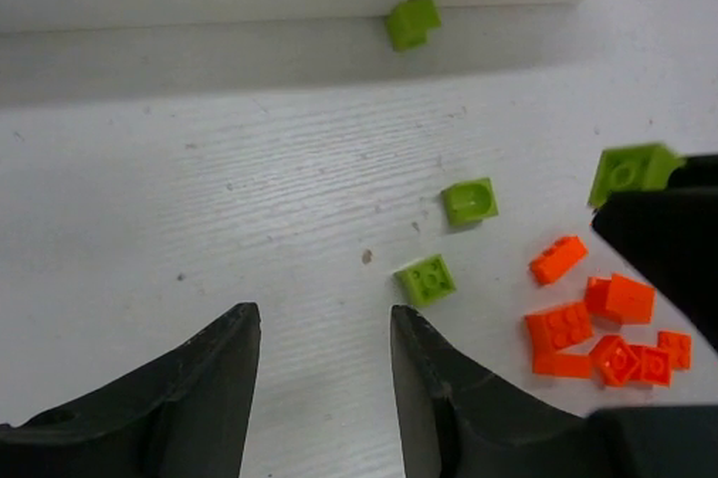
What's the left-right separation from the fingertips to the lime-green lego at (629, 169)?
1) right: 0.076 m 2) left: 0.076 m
1)
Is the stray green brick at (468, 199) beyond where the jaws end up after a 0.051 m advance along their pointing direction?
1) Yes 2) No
1)
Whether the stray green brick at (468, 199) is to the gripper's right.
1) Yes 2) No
1)
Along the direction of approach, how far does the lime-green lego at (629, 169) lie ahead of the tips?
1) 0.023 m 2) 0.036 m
1)
